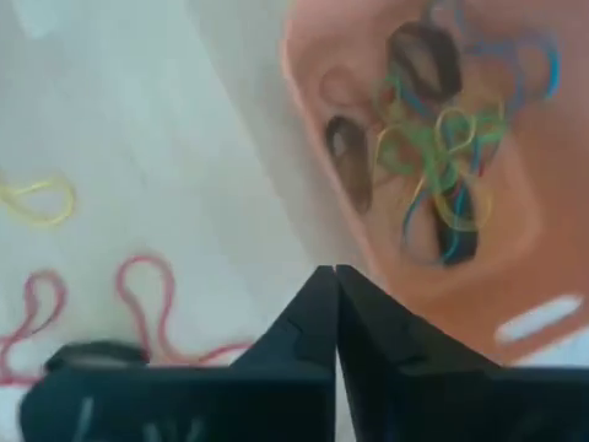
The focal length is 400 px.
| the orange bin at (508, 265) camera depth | 11 inches. |
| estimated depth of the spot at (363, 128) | 10 inches. |
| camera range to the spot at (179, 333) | 10 inches. |
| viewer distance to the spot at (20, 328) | 10 inches. |
